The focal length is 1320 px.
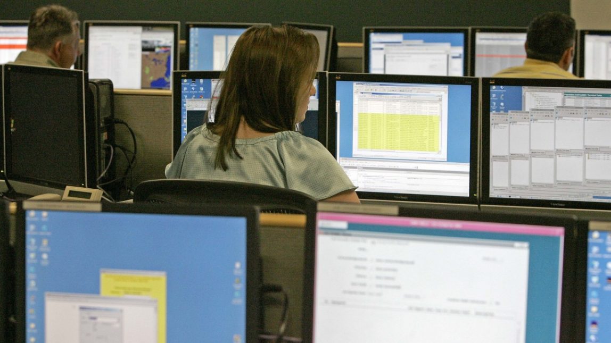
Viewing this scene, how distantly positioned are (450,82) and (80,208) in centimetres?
225

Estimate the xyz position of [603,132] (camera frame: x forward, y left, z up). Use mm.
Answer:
(3773, -852, 111)

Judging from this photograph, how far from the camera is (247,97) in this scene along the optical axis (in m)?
3.27

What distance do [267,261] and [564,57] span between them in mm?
3916

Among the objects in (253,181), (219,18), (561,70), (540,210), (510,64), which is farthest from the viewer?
(219,18)

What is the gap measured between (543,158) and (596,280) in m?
2.18

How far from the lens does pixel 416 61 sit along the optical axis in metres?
7.30

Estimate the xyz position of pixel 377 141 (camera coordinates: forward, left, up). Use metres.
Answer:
(4.04, -0.22, 0.09)

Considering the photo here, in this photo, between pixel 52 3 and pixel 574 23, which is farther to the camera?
pixel 52 3

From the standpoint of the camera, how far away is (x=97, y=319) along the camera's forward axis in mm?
1834

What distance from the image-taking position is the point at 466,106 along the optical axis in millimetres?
3922

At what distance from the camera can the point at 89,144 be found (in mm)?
4164

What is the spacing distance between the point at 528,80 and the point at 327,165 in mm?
980

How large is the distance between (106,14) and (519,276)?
938 cm

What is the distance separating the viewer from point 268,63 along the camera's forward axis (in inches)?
128

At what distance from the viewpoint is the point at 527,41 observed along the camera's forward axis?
5.68 metres

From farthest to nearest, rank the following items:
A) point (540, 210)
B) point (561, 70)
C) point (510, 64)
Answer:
point (510, 64) > point (561, 70) > point (540, 210)

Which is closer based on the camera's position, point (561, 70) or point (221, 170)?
point (221, 170)

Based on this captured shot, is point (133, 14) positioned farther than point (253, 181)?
Yes

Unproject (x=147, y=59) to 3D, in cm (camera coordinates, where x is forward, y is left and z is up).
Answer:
(767, 92, 65)

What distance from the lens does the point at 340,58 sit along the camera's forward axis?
7.82 m

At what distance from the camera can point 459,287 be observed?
68.0 inches

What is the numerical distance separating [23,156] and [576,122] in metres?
1.86
